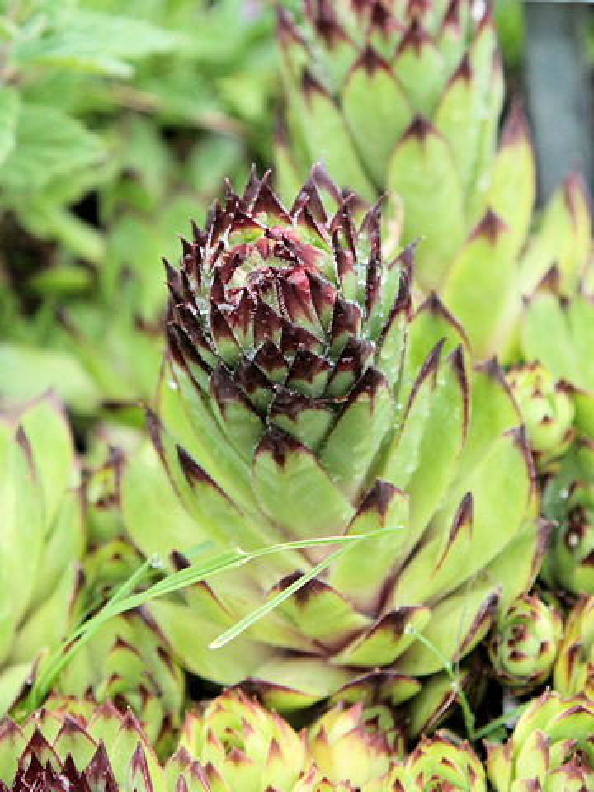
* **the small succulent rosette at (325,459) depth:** 29 cm
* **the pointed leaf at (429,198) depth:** 35 cm
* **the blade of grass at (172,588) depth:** 28 cm
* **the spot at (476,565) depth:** 31 cm
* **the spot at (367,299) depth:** 29 cm
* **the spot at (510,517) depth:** 31 cm
